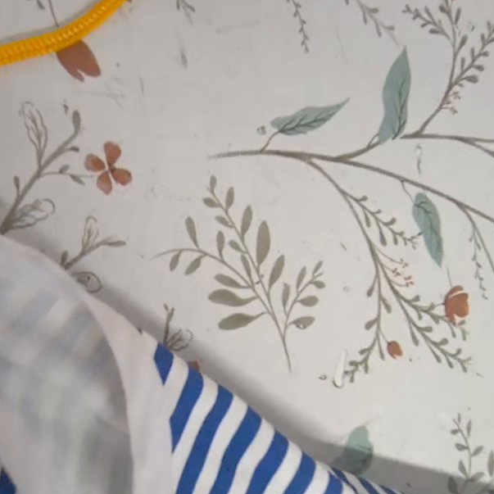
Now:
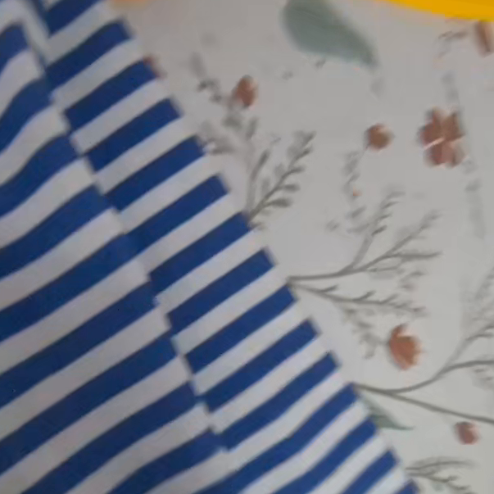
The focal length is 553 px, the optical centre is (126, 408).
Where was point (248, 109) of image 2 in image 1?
[456, 0]
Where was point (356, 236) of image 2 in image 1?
out of view
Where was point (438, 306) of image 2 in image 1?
out of view
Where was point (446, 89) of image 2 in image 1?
out of view
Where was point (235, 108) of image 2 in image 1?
out of view
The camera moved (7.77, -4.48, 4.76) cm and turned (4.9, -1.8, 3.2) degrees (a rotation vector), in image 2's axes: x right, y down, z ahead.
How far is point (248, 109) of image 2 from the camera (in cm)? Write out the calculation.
Match in image 1: (456, 0)
Lens distortion: small, but non-square pixels can throw off triangulation
Depth ≈ 14.2 cm
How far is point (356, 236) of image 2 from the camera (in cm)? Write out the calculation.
Match in image 1: out of view, so can't triangulate
Depth ≈ 15.0 cm
